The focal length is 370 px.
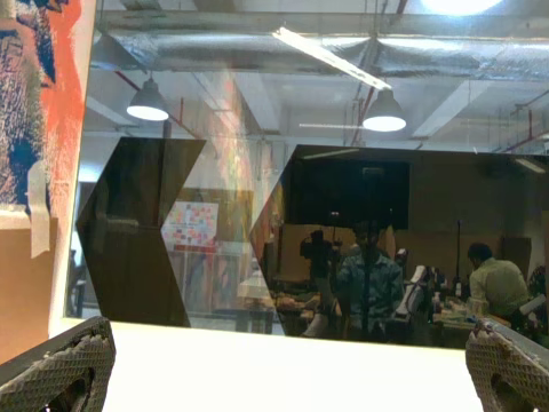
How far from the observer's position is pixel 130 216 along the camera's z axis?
0.895 metres

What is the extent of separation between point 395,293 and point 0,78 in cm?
88.7

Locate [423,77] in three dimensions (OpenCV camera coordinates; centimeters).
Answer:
(34.4, -29.6, 83.9)

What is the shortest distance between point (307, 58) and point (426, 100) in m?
0.293

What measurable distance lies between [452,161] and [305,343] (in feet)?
1.689

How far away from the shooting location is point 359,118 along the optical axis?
84.7cm

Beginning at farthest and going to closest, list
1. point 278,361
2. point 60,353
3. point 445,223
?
point 445,223, point 278,361, point 60,353

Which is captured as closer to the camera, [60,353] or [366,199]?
[60,353]

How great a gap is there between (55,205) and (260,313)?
1.696ft

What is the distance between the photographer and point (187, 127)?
0.896 metres

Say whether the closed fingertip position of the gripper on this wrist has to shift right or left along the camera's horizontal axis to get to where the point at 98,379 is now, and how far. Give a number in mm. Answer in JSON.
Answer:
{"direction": "left", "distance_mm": 47}

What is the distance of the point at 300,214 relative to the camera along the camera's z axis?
0.843 meters

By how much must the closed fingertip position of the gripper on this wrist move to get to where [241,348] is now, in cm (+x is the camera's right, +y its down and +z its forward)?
(-6.9, 25.9, 67.0)

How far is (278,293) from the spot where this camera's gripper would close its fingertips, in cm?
75.6

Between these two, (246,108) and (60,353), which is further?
(246,108)

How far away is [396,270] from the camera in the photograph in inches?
31.60

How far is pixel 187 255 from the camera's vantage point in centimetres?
87.0

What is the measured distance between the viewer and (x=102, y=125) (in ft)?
3.020

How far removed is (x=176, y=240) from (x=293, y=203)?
286 millimetres

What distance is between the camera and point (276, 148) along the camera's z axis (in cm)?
86.5

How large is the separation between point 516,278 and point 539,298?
0.198ft

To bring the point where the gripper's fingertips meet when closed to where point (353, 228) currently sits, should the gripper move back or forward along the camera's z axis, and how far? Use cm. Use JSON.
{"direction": "forward", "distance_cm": 72.9}

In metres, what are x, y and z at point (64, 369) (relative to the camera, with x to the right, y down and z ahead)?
(-0.045, 0.035, 0.080)

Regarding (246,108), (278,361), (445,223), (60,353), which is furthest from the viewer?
(246,108)

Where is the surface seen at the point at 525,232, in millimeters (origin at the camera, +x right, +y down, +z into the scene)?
(542, 58, 775)

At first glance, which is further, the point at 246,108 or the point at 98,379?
the point at 246,108

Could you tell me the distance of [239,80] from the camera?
0.893 meters
